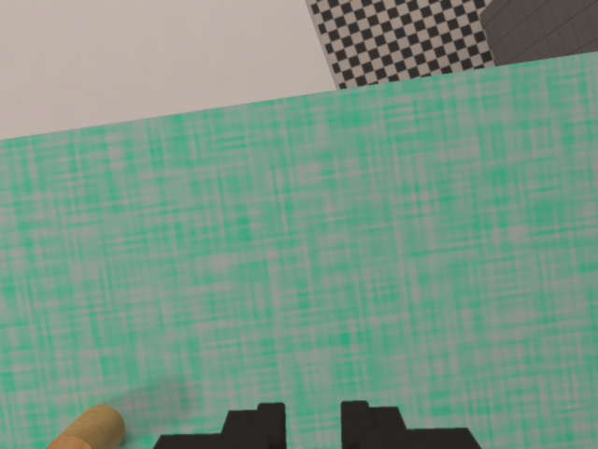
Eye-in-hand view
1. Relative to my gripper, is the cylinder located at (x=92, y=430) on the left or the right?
left
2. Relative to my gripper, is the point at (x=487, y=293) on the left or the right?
right
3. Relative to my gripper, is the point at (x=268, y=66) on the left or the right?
left
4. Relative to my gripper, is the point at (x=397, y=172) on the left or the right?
right
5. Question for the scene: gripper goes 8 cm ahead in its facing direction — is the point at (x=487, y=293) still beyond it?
yes
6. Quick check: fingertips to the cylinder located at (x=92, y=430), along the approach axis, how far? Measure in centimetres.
11.1
